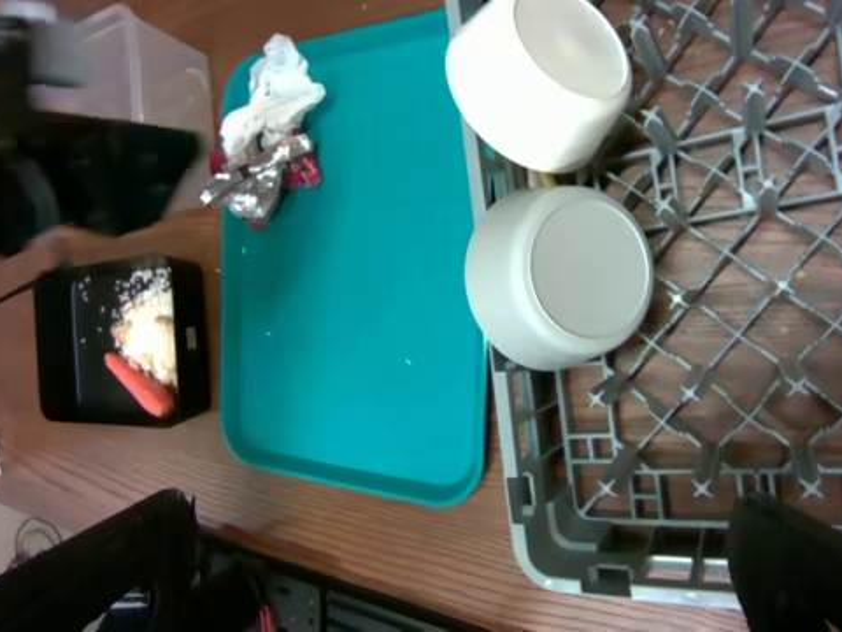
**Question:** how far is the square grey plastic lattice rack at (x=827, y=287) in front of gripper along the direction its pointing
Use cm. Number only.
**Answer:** 25.8

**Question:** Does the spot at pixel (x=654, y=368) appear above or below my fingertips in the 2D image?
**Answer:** above

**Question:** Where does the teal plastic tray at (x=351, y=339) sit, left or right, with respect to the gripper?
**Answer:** left

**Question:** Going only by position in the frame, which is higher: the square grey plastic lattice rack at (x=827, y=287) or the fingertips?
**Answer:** the square grey plastic lattice rack at (x=827, y=287)

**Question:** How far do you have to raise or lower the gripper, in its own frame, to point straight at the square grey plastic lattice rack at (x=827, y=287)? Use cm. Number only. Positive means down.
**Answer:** +6.0

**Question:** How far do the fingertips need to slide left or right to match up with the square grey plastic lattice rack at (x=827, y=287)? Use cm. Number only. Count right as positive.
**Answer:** +22.6

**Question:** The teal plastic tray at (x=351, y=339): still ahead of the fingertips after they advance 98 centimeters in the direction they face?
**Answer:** nope

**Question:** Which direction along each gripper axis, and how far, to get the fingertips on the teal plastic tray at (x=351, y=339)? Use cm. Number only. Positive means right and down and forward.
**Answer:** -10.5, +17.0, +39.8

